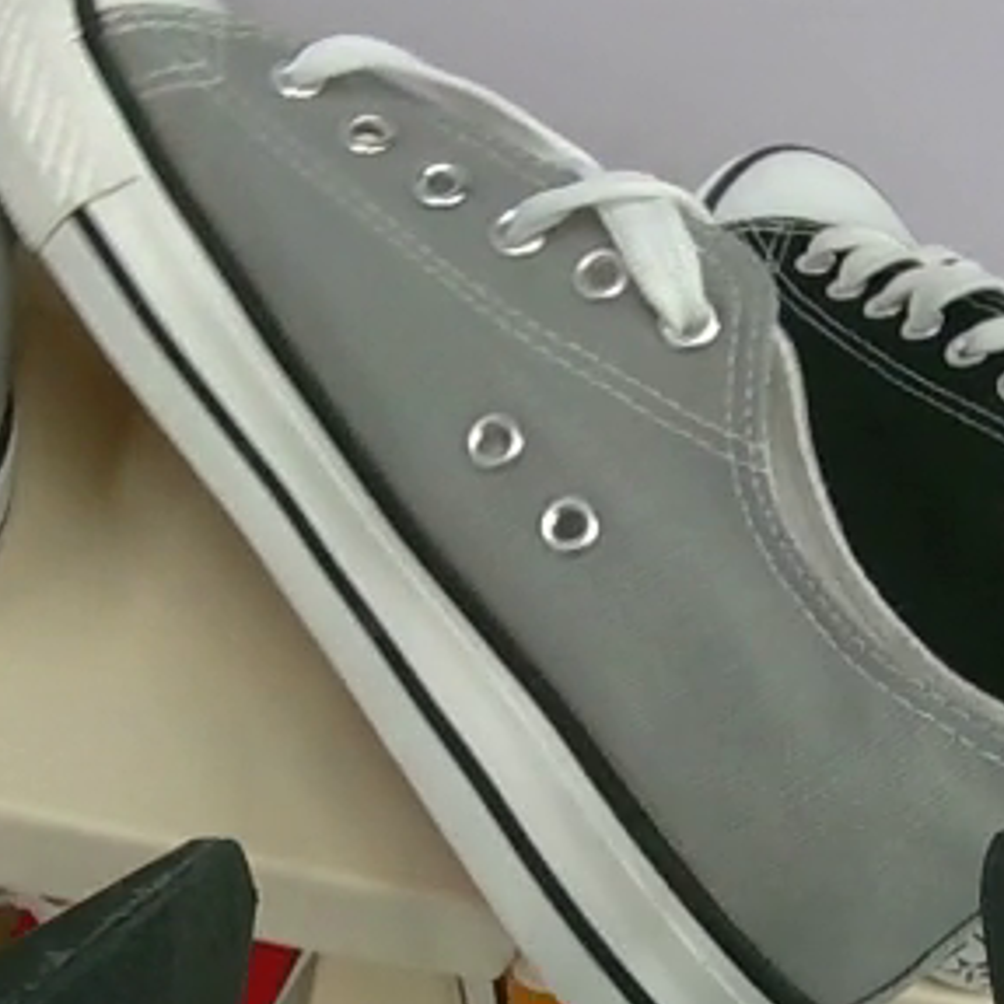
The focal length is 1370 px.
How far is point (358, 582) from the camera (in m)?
0.207
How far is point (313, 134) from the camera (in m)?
0.220
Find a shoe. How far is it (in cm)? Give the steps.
Position in the image: (470, 369)
Edge pixels: (288, 593), (746, 253)
Size in the image = √((746 − 288)² + (593 − 253)²) = 570 px
True size ≈ 8.8 cm
Depth = focal length × true size / size in the image = 1370 × 8.8 / 570 = 21.2 cm
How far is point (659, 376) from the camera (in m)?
0.204
